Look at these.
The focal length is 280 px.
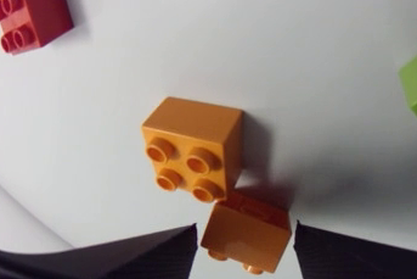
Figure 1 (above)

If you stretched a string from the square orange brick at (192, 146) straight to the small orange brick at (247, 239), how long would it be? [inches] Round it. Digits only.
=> 2
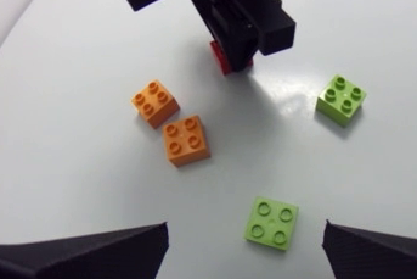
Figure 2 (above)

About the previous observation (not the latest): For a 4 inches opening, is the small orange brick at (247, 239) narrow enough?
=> Yep.
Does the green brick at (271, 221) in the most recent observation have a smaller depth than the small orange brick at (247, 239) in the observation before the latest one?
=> Nope.
